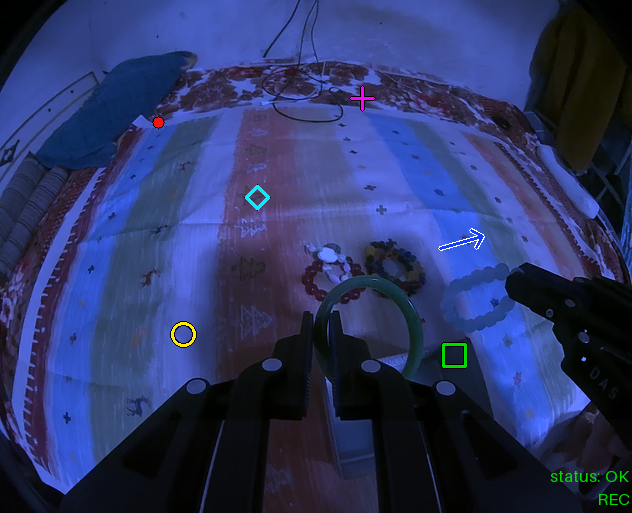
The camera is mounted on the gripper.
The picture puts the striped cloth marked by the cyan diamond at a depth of 35.4 cm.
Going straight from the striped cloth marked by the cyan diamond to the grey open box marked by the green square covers 33.5 cm.
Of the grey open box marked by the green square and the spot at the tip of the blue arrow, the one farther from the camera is the spot at the tip of the blue arrow.
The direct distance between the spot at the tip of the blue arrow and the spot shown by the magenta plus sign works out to 57.0 cm.
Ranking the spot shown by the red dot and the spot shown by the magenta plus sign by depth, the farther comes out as the spot shown by the magenta plus sign.
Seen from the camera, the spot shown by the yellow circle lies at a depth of 22.7 cm.
